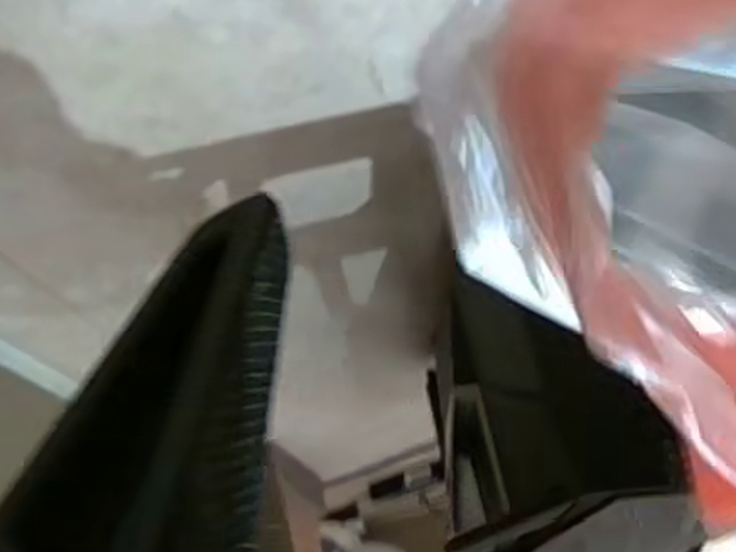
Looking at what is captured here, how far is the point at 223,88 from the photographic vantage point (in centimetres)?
54.8

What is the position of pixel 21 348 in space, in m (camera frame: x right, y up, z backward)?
(-0.232, -0.049, -0.778)

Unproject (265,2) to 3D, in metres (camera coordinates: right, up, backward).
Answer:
(-0.043, 0.120, -0.491)

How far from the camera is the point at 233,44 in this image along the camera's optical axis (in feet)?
1.69

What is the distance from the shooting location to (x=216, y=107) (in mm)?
559

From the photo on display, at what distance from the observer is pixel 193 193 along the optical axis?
63.2 centimetres

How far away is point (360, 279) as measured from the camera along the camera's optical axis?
795 millimetres

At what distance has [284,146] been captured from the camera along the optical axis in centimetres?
60.6

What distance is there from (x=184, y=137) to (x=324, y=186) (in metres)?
0.11

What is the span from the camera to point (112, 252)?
68.1cm

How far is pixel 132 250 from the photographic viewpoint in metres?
0.68

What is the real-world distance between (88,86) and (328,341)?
418 millimetres

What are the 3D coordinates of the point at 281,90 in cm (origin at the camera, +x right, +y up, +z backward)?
(-4.2, 9.3, -55.7)

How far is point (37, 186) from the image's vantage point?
597 mm
